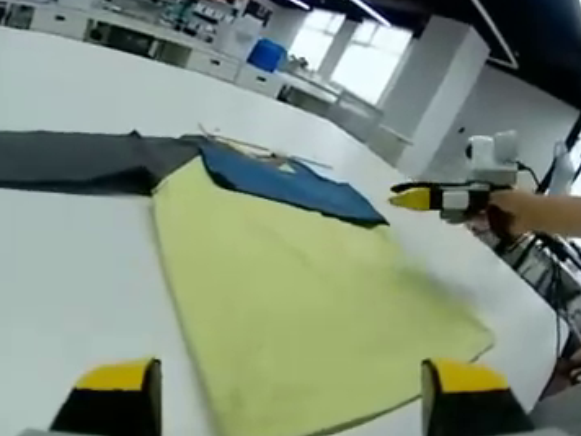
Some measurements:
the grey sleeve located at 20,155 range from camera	249 mm
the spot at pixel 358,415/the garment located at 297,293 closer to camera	the spot at pixel 358,415
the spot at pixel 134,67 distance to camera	752 mm
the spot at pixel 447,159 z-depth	5032 mm
